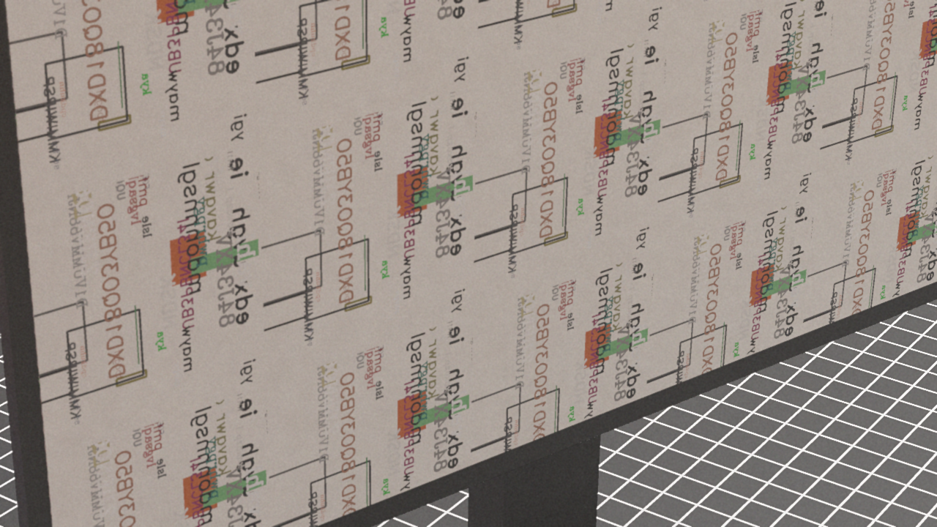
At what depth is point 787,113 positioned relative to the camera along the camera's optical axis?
90.6cm

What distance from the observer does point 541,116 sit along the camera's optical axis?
2.671ft

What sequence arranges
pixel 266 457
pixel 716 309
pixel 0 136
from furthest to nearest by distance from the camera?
1. pixel 716 309
2. pixel 266 457
3. pixel 0 136

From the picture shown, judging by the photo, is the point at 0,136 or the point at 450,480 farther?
the point at 450,480

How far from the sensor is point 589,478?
0.929m

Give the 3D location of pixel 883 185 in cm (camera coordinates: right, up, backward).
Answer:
(19.4, 3.7, -96.7)

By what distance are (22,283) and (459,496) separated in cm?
46.0

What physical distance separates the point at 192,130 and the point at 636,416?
0.950 feet

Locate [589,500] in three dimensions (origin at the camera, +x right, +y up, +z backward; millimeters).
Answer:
(55, -107, -935)

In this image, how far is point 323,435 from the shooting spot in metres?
0.804

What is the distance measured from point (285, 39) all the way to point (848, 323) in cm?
37.9

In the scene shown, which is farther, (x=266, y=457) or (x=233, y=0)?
(x=266, y=457)

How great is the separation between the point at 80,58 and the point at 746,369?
0.396m

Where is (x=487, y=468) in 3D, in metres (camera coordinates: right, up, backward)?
(0.008, -0.087, -0.870)

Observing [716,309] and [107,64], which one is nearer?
[107,64]

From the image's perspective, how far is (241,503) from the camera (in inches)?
31.14

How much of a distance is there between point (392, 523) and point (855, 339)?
1.152ft

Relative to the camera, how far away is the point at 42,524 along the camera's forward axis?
2.416 feet

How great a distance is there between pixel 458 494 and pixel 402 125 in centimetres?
38.7

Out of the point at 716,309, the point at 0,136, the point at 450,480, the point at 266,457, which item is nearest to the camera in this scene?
the point at 0,136

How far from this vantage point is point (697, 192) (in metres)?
0.888

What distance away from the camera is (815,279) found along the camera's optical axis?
0.961m

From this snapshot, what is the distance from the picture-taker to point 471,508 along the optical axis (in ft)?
3.025
